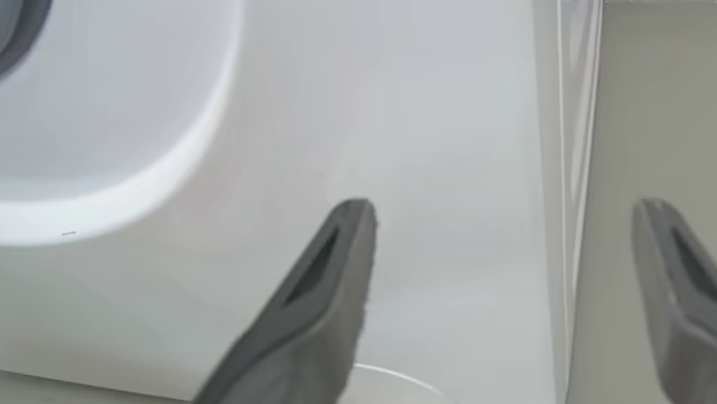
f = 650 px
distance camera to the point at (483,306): 12 inches
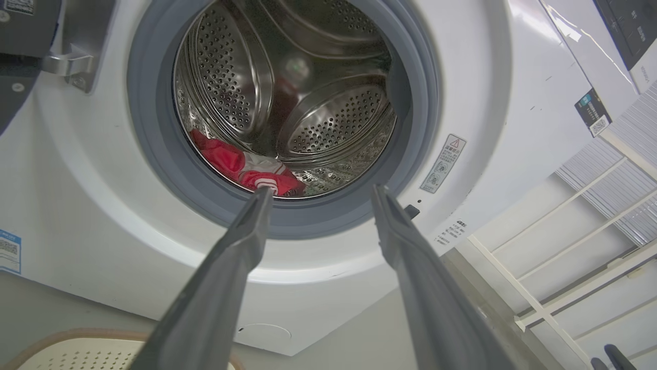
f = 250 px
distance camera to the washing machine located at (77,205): 12 inches
